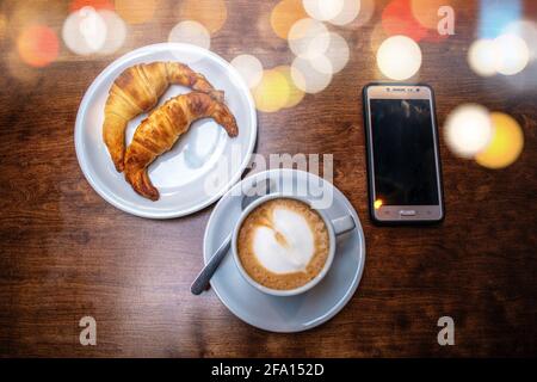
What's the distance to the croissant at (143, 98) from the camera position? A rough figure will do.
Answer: 72 cm.
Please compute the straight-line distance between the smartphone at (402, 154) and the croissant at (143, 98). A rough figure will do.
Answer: 28 cm.
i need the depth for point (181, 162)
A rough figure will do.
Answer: 73 cm.
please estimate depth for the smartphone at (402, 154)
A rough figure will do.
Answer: 73 cm.
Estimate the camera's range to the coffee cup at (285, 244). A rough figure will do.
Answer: 67 cm.
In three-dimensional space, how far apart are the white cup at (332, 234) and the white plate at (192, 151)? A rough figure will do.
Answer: 18 cm.
